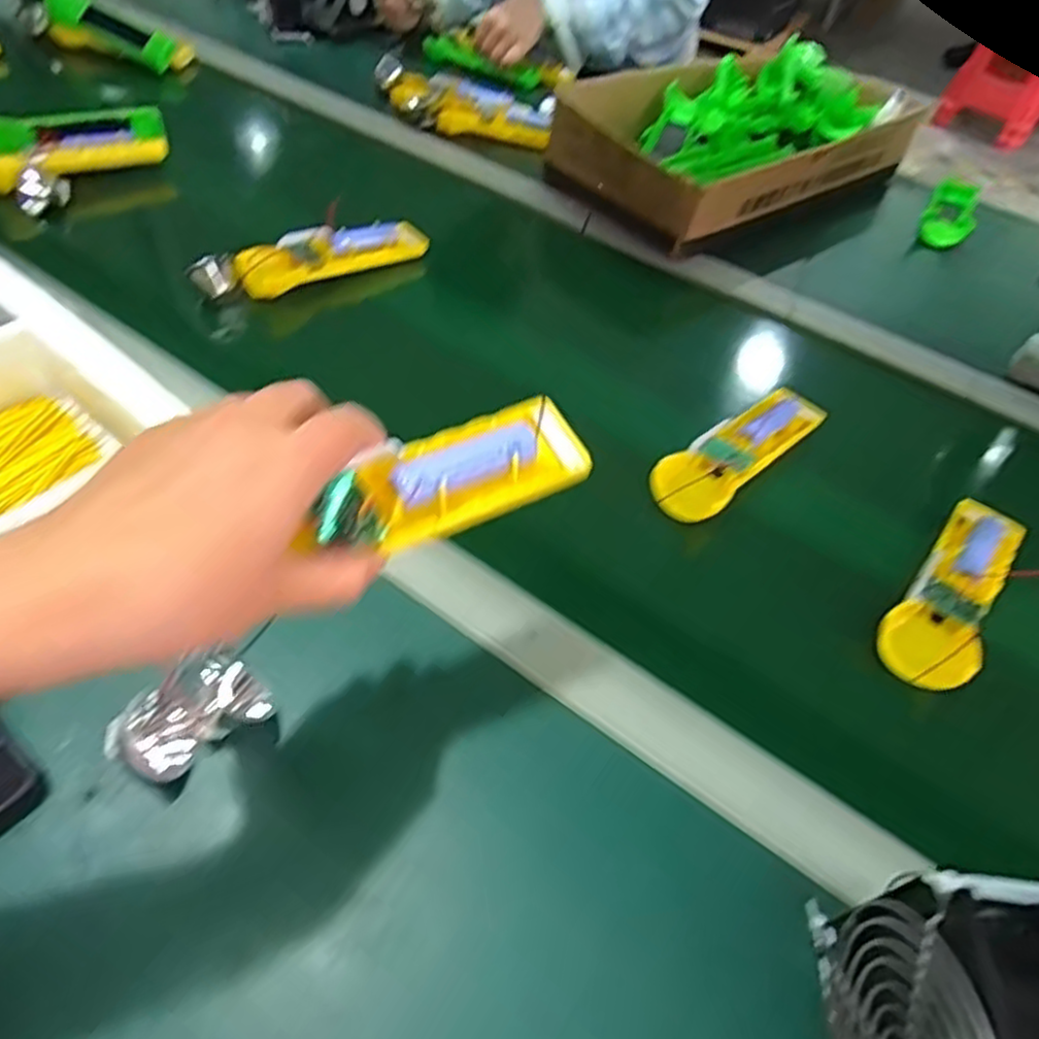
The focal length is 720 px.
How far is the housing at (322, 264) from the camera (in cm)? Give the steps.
Edges: (198, 289), (417, 228)
True size ≈ 20.4 cm
Apparent size = sqrt((417 - 198)^2 + (289 - 228)^2) = 227 px
Depth = focal length * true size / apparent size = 720 * 20.4 / 227 = 64.7 cm
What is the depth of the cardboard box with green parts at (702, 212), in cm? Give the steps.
Edges: (556, 98), (900, 162)
True size ≈ 37.7 cm
Apparent size = sqrt((900 - 556)^2 + (162 - 98)^2) = 350 px
Depth = focal length * true size / apparent size = 720 * 37.7 / 350 = 77.6 cm
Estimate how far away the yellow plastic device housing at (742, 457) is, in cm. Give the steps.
Edges: (658, 508), (820, 408)
True size ≈ 13.9 cm
Apparent size = sqrt((820 - 658)^2 + (508 - 408)^2) = 190 px
Depth = focal length * true size / apparent size = 720 * 13.9 / 190 = 52.7 cm
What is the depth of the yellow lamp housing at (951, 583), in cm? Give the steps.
Edges: (997, 512), (910, 685)
True size ≈ 12.5 cm
Apparent size = sqrt((997 - 910)^2 + (685 - 512)^2) = 194 px
Depth = focal length * true size / apparent size = 720 * 12.5 / 194 = 46.4 cm
